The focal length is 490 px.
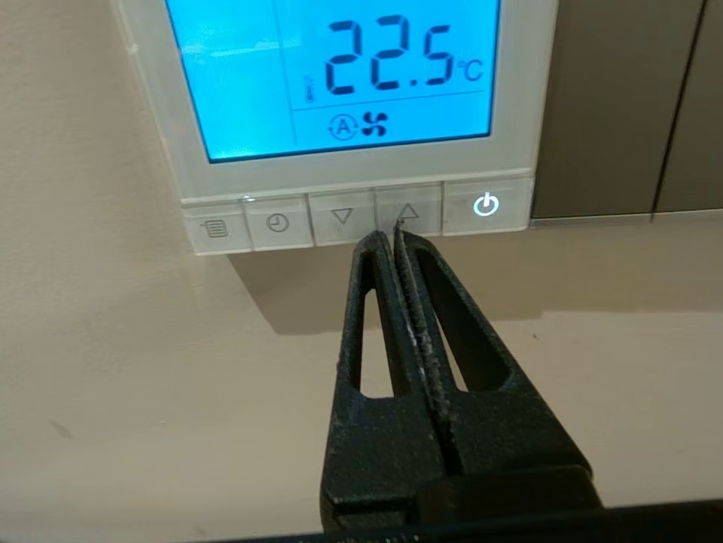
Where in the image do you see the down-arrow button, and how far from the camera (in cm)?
[342, 217], 12.3 cm

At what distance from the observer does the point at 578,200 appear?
12.5cm

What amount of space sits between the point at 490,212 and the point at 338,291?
0.058 meters

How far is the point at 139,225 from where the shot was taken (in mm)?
146

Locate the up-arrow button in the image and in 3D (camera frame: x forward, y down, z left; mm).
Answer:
(416,207), at (122, -16, -13)

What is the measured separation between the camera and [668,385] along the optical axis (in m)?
0.186

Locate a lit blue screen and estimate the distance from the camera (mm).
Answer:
[251, 91], 106 mm

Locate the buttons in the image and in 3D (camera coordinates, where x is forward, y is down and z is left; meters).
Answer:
(277, 223), at (0.124, -0.012, 0.022)

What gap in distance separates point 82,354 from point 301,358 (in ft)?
0.278

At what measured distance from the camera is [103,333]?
0.171 m

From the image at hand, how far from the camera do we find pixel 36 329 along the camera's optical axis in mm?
170

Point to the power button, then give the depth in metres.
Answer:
(486, 204), 0.122 metres

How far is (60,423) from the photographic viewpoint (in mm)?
201

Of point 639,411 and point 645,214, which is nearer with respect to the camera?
point 645,214

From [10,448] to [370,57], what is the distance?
0.777ft

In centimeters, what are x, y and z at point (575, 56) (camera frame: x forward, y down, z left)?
(10.7, -4.6, -4.6)

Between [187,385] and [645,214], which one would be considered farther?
[187,385]

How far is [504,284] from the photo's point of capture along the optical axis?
0.521ft

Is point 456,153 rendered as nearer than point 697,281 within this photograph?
Yes

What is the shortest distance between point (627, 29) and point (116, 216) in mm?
141

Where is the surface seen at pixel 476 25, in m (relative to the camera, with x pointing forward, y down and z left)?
(0.099, -0.050, -0.023)

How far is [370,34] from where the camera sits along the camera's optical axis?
0.328ft
